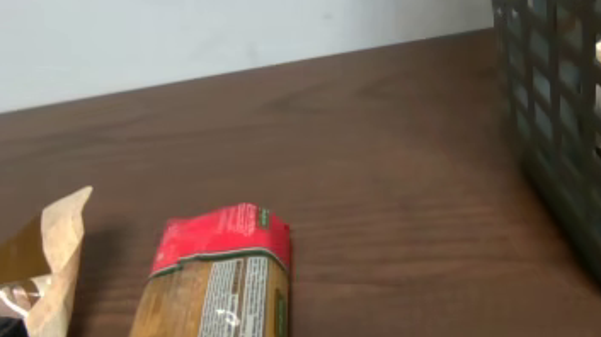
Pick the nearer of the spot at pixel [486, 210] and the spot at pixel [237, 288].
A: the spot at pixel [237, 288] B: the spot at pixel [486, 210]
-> A
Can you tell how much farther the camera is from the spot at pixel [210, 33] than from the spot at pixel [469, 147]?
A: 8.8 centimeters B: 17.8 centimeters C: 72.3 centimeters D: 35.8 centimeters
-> B
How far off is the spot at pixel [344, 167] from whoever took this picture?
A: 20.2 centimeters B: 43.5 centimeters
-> B
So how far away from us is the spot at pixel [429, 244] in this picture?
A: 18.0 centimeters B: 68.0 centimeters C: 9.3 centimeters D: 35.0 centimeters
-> D
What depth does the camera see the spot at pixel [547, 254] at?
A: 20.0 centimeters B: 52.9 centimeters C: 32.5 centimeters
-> C
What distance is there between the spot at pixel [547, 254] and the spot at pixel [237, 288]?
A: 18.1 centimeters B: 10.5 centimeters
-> A
